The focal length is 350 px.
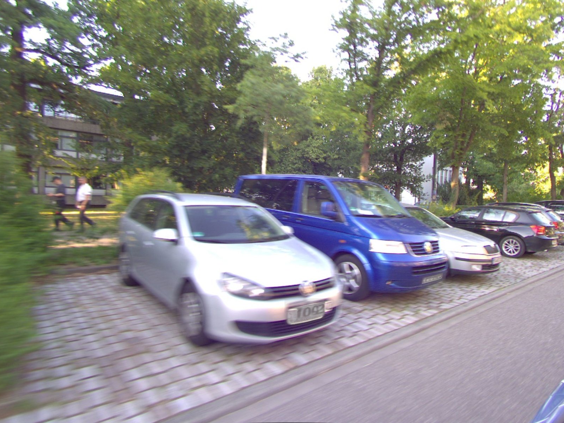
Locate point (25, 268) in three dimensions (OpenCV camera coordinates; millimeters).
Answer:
(-3463, 742, 4840)

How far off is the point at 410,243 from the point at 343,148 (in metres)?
23.4

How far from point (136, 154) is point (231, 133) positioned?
4469mm

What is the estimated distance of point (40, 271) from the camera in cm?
564

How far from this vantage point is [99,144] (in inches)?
1259

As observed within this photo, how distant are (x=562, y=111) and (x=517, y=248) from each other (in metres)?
15.2

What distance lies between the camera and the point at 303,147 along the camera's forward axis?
36.1 m

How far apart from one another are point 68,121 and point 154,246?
3890cm

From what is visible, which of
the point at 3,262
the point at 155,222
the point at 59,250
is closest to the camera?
the point at 3,262

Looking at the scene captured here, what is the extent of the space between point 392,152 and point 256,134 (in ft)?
36.7

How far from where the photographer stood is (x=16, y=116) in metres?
17.4

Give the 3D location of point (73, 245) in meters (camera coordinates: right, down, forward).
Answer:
(-4.59, 0.71, 7.87)

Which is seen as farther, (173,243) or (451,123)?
(451,123)

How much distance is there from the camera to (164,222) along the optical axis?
15.4 feet

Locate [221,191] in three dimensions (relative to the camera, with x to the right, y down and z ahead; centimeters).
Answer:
(-101, -33, 593)

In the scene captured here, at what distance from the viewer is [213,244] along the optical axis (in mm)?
3801

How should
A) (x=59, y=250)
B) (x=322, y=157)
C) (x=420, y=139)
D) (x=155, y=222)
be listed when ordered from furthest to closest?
(x=322, y=157) > (x=420, y=139) > (x=59, y=250) > (x=155, y=222)

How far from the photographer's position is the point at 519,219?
9988 millimetres

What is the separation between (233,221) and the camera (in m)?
5.66

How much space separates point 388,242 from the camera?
507 cm

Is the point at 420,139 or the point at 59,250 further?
the point at 420,139

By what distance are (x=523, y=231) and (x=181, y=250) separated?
9.83m

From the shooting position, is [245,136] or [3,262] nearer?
[3,262]
